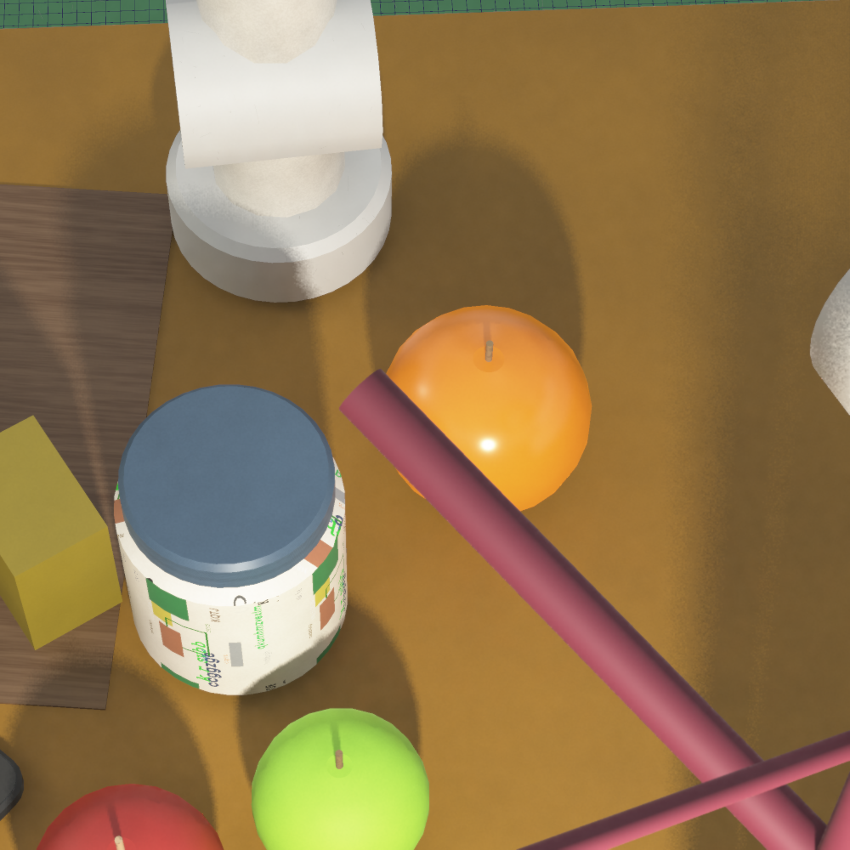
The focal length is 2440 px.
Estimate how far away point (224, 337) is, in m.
0.947
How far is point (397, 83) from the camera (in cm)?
101.2
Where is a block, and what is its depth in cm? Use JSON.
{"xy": [49, 540], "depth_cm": 83.4}
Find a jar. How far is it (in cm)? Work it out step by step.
Position in the image: (233, 539)
Edges: (119, 542), (345, 536)
Apparent span = sqrt((345 - 119)**2 + (542 - 536)**2) = 226 px
Physical span ~ 7.5 cm
Depth = focal length * physical span / apparent span = 2440 * 7.5 / 226 = 81.0 cm
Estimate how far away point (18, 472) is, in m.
0.848
